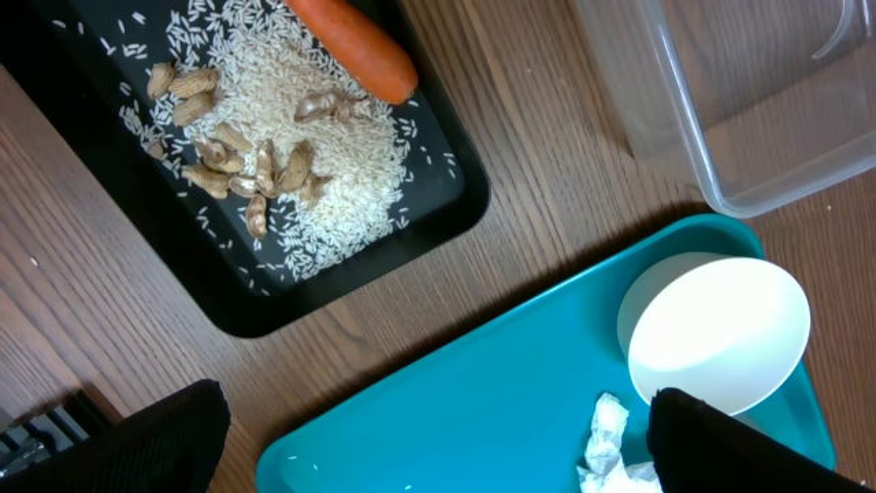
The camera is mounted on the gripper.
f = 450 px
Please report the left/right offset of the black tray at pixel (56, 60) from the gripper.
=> 0.211 m to the left.
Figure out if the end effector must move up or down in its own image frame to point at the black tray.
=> Up.
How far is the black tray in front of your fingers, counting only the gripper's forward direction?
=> Approximately 0.192 m.
